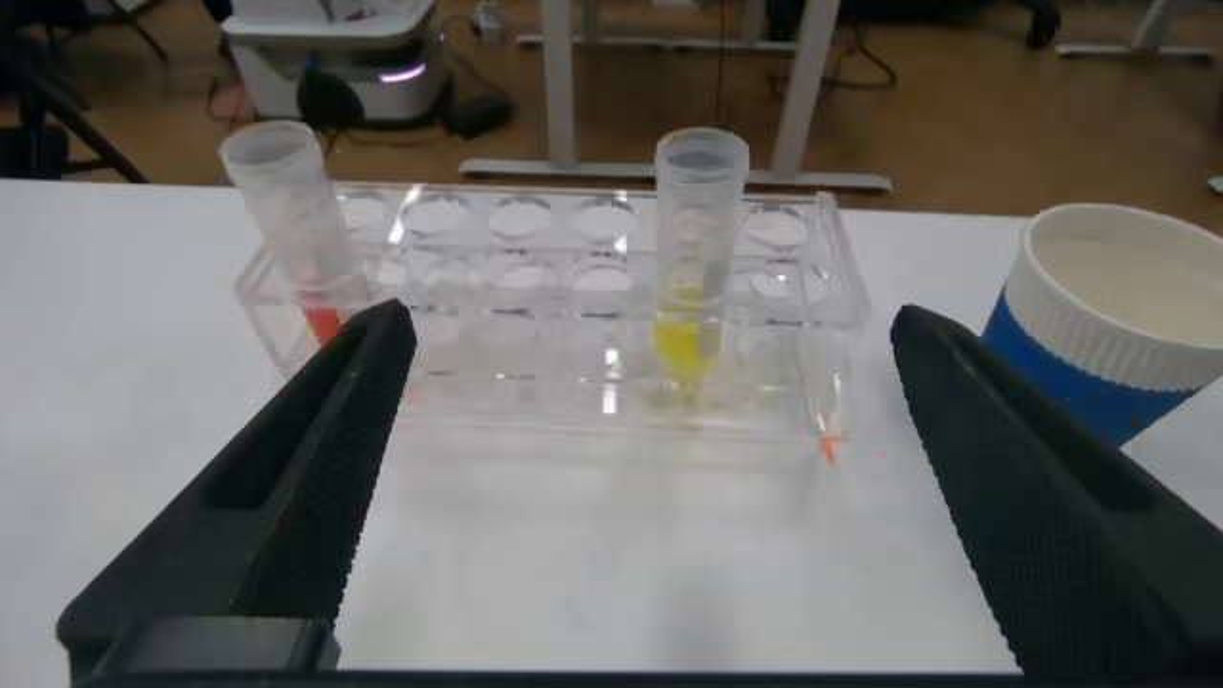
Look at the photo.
In reality, the yellow tube at (696, 249) is 0.026 m wide.
The depth of the yellow tube at (696, 249) is 0.213 m.
